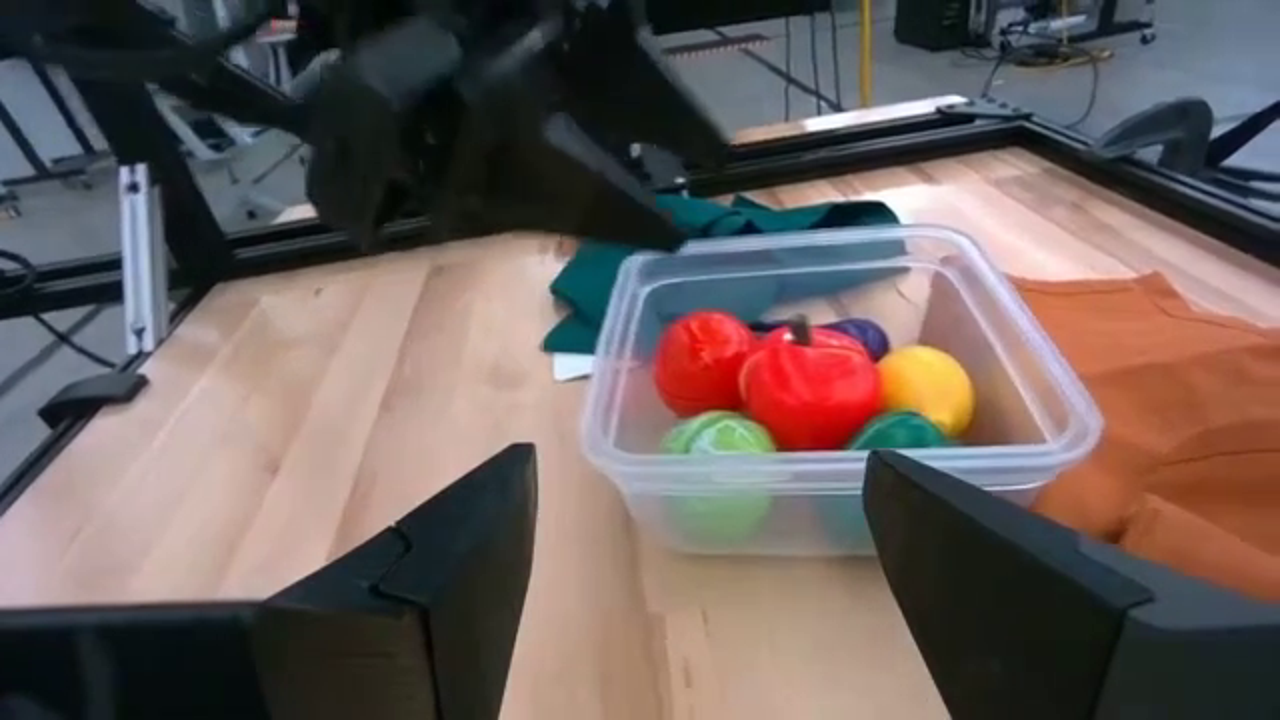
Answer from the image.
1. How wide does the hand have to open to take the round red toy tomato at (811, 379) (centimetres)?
Something like 5.3 centimetres.
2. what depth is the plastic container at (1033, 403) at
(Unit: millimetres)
Roughly 231 millimetres from the viewpoint.
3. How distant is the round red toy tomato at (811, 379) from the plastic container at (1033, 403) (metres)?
It's about 0.077 metres.
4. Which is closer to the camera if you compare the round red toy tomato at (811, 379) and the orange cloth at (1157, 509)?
The nearer one is the orange cloth.
